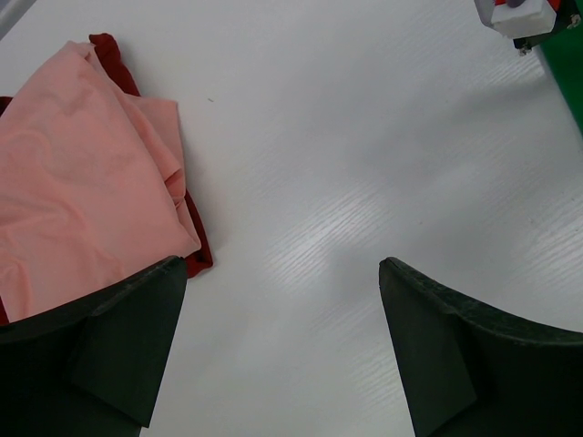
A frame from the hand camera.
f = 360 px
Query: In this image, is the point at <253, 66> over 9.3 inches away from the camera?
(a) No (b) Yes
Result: b
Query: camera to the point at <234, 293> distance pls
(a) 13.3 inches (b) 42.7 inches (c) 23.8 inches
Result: a
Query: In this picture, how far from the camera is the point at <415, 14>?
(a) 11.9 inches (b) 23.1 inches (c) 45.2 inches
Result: a
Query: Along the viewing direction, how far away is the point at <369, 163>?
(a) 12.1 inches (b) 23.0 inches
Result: a
